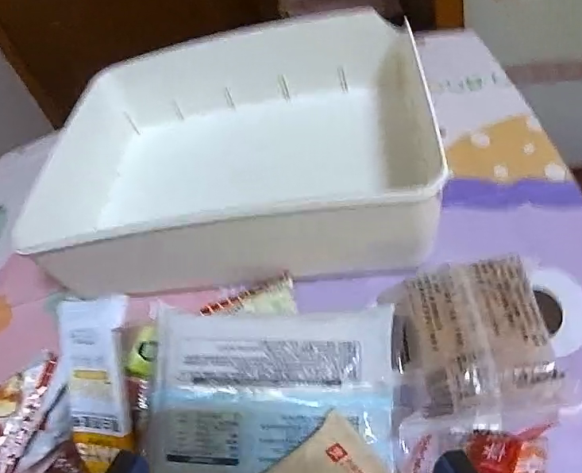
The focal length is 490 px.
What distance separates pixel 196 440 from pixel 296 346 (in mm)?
79

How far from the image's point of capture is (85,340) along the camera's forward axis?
26.6 centimetres

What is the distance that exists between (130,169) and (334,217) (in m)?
0.290

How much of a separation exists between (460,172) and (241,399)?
0.252 metres

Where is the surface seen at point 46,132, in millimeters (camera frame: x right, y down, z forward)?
(-888, -416, 1611)

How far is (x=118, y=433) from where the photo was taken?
0.839 feet

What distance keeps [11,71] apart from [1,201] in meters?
1.199

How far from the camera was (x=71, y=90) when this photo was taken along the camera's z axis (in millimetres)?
1584

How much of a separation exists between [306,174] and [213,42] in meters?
0.166

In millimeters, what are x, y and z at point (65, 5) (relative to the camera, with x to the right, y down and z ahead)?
(-712, -786, 1334)

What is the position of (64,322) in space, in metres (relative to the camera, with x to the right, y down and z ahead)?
(-0.139, 0.048, 0.272)

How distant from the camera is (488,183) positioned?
14.45 inches

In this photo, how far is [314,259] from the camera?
1.062 ft

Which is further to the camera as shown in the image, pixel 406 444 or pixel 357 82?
pixel 357 82

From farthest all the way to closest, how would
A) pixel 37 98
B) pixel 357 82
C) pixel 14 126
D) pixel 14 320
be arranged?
pixel 37 98 > pixel 14 126 > pixel 357 82 > pixel 14 320

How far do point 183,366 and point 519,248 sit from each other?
244 millimetres

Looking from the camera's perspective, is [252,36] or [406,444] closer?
[406,444]

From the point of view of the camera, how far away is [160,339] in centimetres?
28.4

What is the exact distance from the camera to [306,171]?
1.387 ft

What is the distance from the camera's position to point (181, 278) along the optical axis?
35.1cm

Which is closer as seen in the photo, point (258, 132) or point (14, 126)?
point (258, 132)

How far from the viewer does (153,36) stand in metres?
1.479

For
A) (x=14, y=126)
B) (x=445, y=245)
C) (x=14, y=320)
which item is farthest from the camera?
(x=14, y=126)
